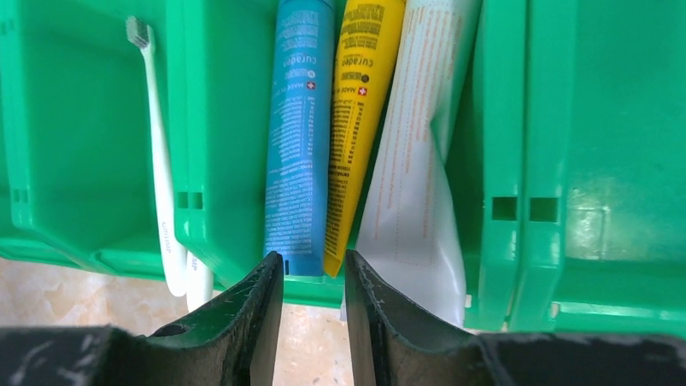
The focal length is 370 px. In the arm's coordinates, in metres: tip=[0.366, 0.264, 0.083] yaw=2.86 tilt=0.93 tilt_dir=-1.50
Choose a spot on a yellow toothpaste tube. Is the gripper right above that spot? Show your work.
Yellow toothpaste tube: pixel (370, 36)
Spot straight below the gripper: (319, 256)
Offset right in the picture ≈ 0.016 m
Offset up in the picture ≈ 0.094 m
Picture right, in the arm's axes = (cos(yaw), sin(yaw)) = (cos(2.86), sin(2.86)) = (-0.961, 0.278)
Picture up, in the arm's axes = (-sin(yaw), cos(yaw)) = (-0.278, -0.961)
Move = offset right * picture right + offset up * picture up = 0.016 * (-0.961, 0.278) + 0.094 * (-0.278, -0.961) = (-0.042, -0.086) m
Target = tip + move = (0.366, 0.264) + (-0.042, -0.086) = (0.324, 0.178) m
Distance to move = sqrt((-0.042)^2 + (-0.086)^2) = 0.096 m
Lined up (within 0.02 m)? 0.096 >= 0.02, so no
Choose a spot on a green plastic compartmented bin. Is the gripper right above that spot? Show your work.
Green plastic compartmented bin: pixel (566, 166)
Spot straight below the gripper: (319, 256)
Offset right in the picture ≈ 0.084 m
Offset up in the picture ≈ 0.033 m
Picture right, in the arm's axes = (cos(yaw), sin(yaw)) = (cos(2.86), sin(2.86)) = (-0.961, 0.278)
Picture up, in the arm's axes = (-sin(yaw), cos(yaw)) = (-0.278, -0.961)
Move = offset right * picture right + offset up * picture up = 0.084 * (-0.961, 0.278) + 0.033 * (-0.278, -0.961) = (-0.090, -0.008) m
Target = tip + move = (0.366, 0.264) + (-0.090, -0.008) = (0.276, 0.256) m
Distance to move = sqrt((-0.090)^2 + (-0.008)^2) = 0.090 m
Lined up (within 0.02 m)? 0.090 >= 0.02, so no
